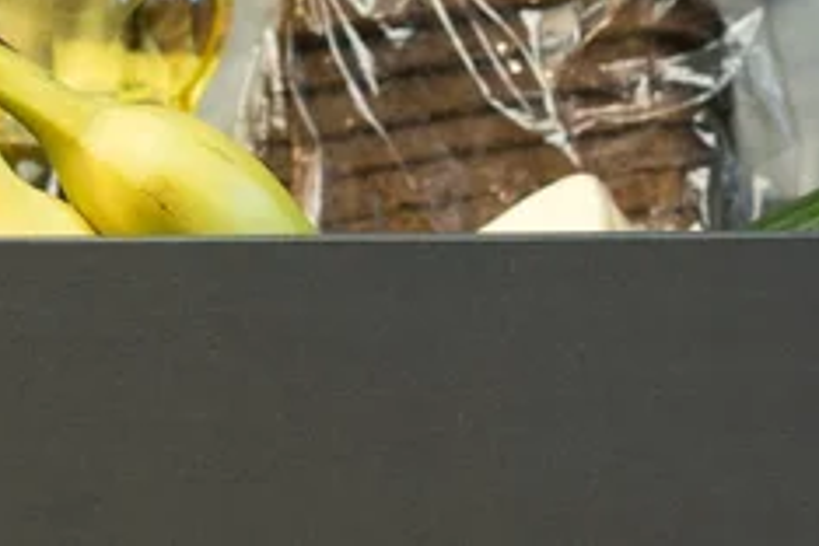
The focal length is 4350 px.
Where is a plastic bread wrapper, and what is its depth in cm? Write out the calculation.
Location: (519, 64)
Edge pixels: (246, 85), (771, 43)
Span in pixels = sqrt((771 - 246)**2 + (85 - 43)**2) = 527 px
Actual span ~ 15.3 cm
Depth = focal length * actual span / span in pixels = 4350 * 15.3 / 527 = 126.3 cm
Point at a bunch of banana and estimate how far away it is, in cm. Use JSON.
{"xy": [68, 131], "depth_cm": 97.4}
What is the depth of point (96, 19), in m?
1.280
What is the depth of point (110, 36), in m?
1.287
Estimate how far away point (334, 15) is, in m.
1.271
